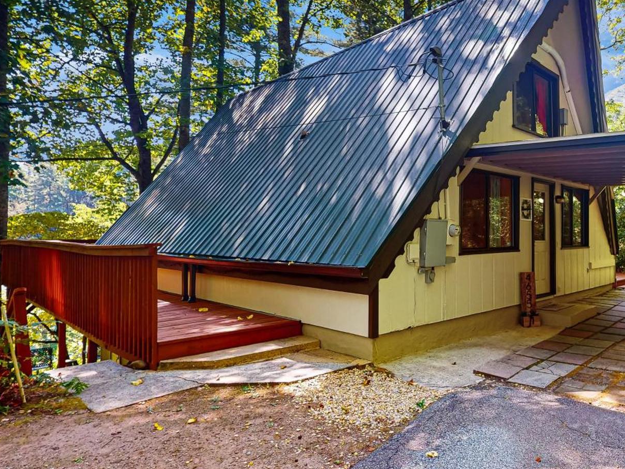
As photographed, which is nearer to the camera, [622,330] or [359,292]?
[359,292]

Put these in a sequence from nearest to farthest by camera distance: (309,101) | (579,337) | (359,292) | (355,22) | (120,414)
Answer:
(120,414) → (359,292) → (579,337) → (309,101) → (355,22)

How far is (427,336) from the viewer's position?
5149mm

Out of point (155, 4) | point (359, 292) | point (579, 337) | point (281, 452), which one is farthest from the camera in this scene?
point (155, 4)

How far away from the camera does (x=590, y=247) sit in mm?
8582

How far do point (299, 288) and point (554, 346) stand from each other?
3.45 meters

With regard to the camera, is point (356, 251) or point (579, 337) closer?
point (356, 251)

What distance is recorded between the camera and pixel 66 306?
6.74m

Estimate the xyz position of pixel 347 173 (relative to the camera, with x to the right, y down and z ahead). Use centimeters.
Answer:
(53, -83, 556)

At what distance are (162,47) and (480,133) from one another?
1283 centimetres

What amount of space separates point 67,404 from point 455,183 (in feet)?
15.5

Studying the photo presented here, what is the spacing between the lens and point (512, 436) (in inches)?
114

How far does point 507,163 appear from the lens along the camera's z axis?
229 inches

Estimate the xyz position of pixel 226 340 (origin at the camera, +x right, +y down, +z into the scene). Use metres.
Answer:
(-0.94, 1.23, 5.11)

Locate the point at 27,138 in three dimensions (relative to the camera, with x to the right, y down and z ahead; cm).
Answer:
(-532, -186, 868)

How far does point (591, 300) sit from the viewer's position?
25.4ft

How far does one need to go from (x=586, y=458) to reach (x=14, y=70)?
10.6 meters

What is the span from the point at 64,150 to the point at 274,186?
9.04 m

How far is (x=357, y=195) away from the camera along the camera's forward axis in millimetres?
5075

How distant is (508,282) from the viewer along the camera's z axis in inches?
246

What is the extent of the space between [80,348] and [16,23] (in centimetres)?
1044

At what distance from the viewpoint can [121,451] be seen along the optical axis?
3017 mm

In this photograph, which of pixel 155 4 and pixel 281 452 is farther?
pixel 155 4
